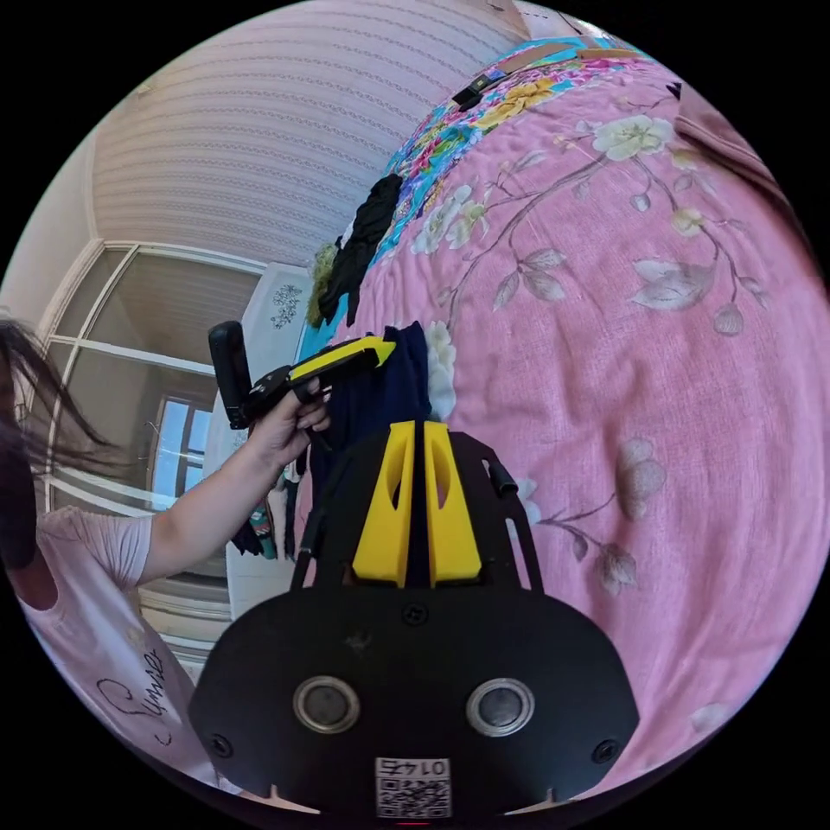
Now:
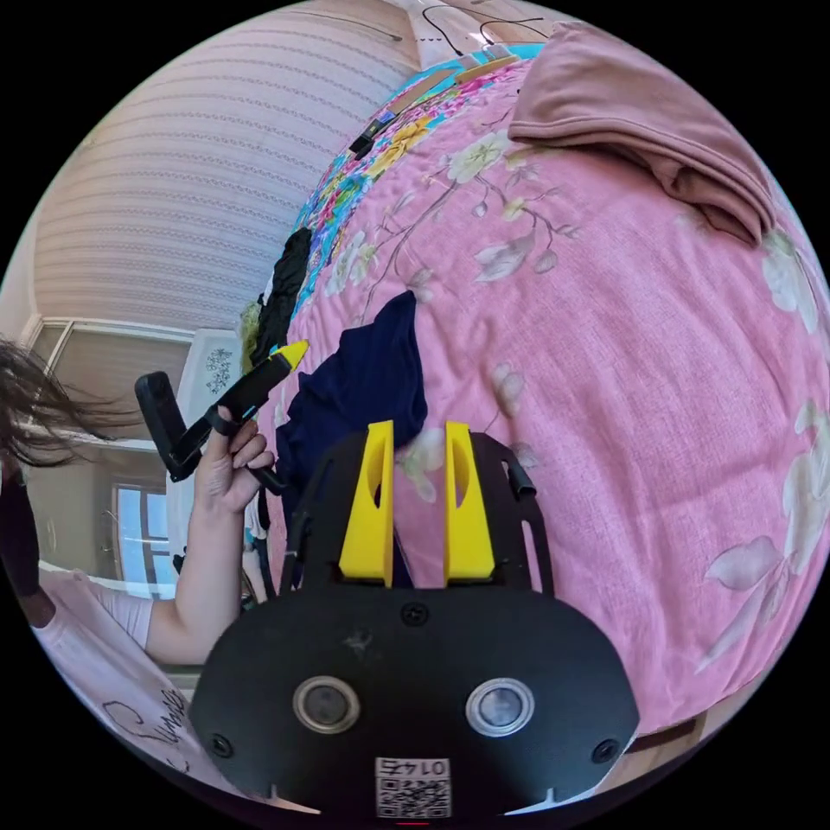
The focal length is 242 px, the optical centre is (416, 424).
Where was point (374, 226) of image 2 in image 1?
[485, 182]
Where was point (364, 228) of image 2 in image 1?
[471, 183]
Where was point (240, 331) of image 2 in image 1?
[313, 271]
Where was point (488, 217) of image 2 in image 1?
[653, 217]
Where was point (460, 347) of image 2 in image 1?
[589, 385]
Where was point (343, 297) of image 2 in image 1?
[434, 260]
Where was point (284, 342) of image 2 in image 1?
[356, 293]
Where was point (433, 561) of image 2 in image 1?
hidden
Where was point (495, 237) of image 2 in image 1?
[663, 248]
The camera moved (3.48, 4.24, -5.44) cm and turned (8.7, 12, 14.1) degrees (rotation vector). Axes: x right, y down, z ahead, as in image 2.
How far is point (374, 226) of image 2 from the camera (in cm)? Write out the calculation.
Match in image 1: (485, 182)
Lens distortion: too large to triangulate
Depth ≈ 32.9 cm
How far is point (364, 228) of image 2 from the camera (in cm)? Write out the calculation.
Match in image 1: (471, 183)
Lens distortion: too large to triangulate
Depth ≈ 35.6 cm
